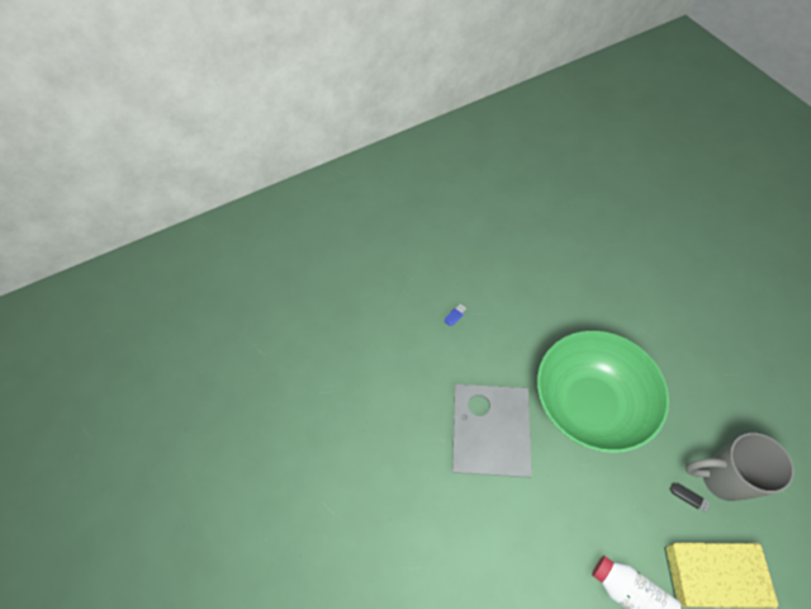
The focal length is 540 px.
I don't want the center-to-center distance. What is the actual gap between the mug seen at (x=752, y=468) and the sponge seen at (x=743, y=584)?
About 52 mm

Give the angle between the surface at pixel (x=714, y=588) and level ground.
About 0°

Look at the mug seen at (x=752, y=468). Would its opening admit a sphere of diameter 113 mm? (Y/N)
N

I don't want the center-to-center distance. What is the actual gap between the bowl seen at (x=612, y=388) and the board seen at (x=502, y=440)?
About 27 mm

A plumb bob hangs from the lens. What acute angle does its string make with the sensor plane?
About 60°

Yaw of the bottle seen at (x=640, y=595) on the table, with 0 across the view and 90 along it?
About 37°

